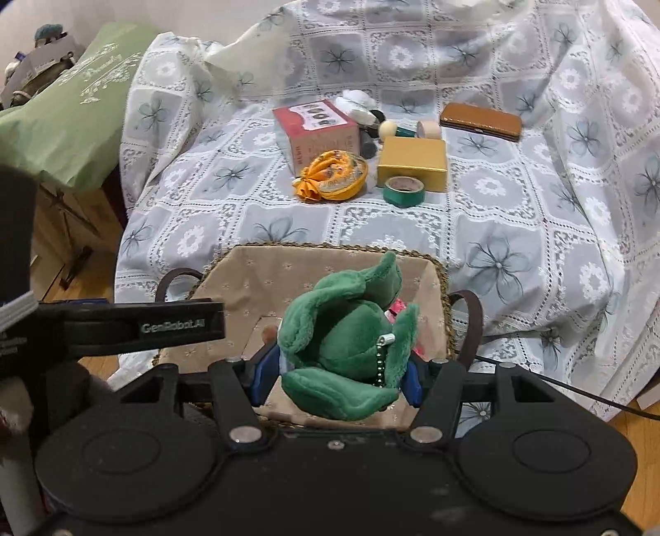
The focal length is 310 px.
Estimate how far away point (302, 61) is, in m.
0.528
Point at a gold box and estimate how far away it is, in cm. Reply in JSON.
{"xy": [420, 158], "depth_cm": 35.4}
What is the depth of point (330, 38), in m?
0.466
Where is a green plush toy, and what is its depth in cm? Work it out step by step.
Location: (331, 328)
Endpoints: (295, 366), (416, 319)
Apparent size = √((416 - 295)² + (366 - 319)²) = 130 px
Actual size ≈ 5.6 cm
Depth = focal length · actual size / apparent size = 310 · 5.6 / 130 = 13.4 cm
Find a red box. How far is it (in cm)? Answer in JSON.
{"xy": [310, 129], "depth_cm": 37.9}
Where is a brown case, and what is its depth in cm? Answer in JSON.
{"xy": [461, 116], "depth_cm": 47.2}
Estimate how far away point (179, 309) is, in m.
0.127
